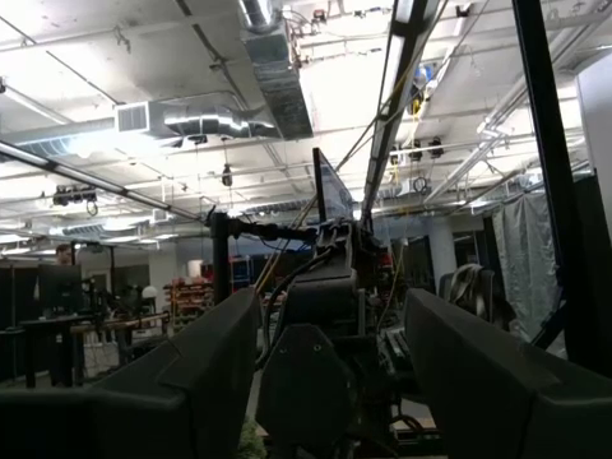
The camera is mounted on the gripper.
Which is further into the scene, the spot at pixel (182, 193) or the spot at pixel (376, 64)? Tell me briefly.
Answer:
The spot at pixel (182, 193) is further.
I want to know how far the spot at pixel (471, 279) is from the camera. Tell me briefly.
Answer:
That's 8.7 feet.
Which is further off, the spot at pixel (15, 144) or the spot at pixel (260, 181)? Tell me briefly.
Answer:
The spot at pixel (260, 181) sits farther back.
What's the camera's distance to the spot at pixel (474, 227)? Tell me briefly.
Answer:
Around 17.5 feet.
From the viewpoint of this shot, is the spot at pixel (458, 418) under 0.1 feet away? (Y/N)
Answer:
N
